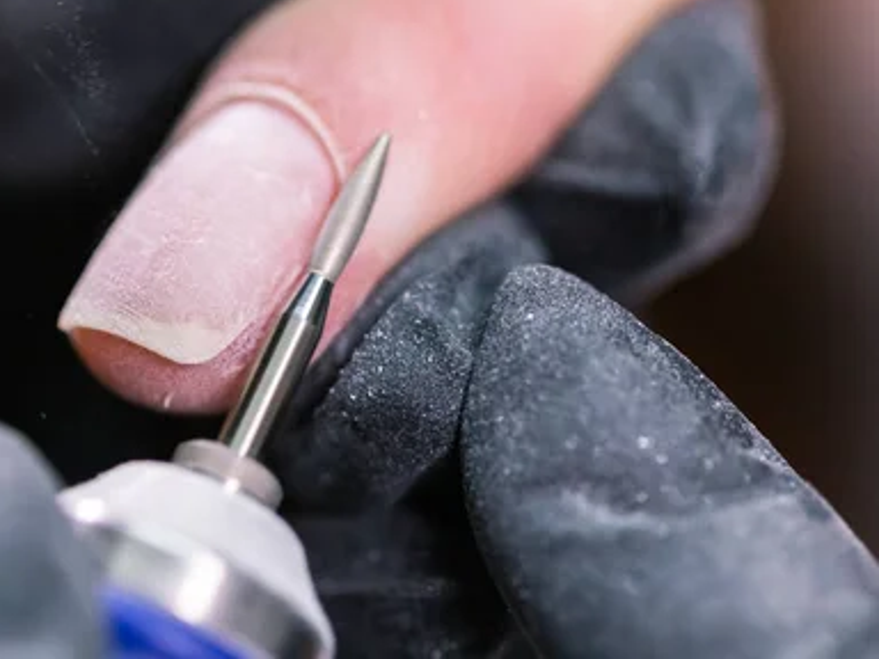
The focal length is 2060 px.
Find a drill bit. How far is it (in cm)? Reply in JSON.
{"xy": [305, 312], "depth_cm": 11.0}
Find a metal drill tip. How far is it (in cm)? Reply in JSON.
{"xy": [349, 213], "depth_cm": 11.8}
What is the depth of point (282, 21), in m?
0.14
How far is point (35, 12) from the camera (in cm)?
13.9
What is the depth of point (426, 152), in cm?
13.9
